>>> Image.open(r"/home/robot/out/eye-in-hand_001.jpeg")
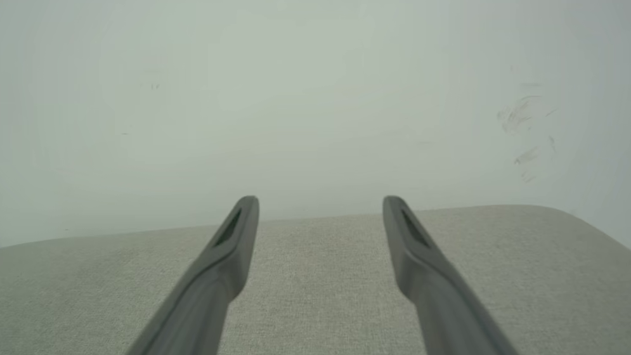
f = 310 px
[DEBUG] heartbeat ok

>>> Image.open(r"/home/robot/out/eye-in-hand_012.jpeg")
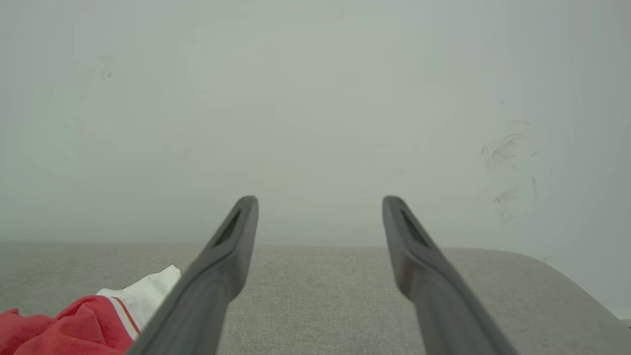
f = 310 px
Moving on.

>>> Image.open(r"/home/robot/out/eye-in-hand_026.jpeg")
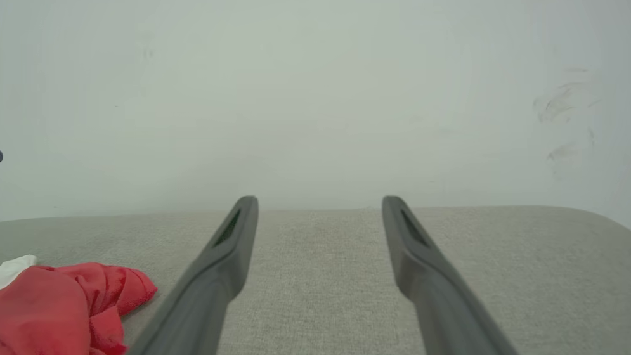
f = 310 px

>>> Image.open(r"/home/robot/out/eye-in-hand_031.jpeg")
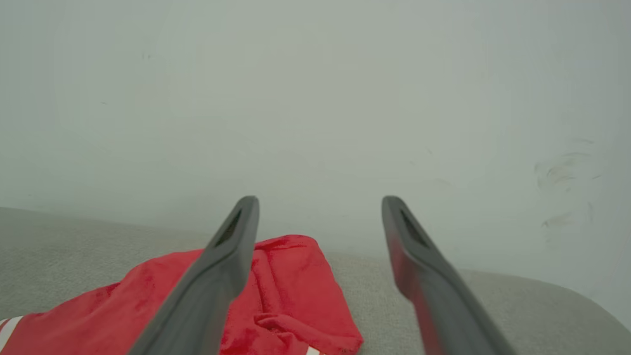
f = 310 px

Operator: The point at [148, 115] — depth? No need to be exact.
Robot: ~61 centimeters
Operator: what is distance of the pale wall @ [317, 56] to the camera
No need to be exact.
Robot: ~53 centimeters
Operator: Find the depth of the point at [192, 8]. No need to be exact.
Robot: ~53 centimeters
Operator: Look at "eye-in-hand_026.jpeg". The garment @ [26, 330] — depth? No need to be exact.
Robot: ~18 centimeters
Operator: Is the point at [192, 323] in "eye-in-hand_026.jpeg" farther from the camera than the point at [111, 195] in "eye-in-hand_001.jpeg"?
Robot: no
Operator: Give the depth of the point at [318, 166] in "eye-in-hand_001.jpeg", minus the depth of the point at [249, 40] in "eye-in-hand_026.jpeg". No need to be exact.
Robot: 13 centimeters
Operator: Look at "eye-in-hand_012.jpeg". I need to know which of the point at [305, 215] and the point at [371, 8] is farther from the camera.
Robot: the point at [305, 215]
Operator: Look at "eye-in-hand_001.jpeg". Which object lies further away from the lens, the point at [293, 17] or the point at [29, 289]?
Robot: the point at [293, 17]
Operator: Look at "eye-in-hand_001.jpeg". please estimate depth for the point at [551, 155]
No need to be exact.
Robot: ~64 centimeters
